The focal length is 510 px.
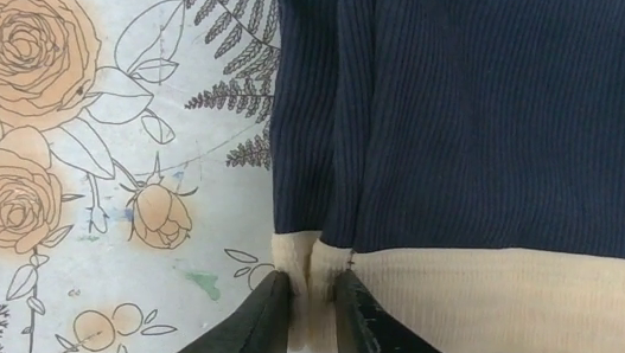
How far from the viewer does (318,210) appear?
0.481 feet

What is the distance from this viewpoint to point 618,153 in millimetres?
157

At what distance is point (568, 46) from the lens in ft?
0.505

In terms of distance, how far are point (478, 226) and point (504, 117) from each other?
0.033 m

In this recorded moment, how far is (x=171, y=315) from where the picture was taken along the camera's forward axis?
5.91 inches

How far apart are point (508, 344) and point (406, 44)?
98 mm

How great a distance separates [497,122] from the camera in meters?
0.152

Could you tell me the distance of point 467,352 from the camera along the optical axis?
0.518ft

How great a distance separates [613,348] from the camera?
160mm

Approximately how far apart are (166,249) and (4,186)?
0.047 metres

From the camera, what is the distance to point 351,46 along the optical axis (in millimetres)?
140

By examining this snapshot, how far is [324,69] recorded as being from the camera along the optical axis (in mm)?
144

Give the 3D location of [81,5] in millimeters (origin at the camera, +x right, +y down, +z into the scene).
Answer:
(-62, -45, 140)

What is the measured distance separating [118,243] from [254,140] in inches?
1.94

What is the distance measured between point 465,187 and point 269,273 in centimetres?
6.3

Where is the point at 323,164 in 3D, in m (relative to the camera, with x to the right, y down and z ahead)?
(0.003, -0.003, 0.146)

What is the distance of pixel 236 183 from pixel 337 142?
3.2 cm

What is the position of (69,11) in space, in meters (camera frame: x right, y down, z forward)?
(-0.065, -0.044, 0.140)

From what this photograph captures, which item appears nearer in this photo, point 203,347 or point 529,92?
point 203,347

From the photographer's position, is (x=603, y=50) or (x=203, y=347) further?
(x=603, y=50)
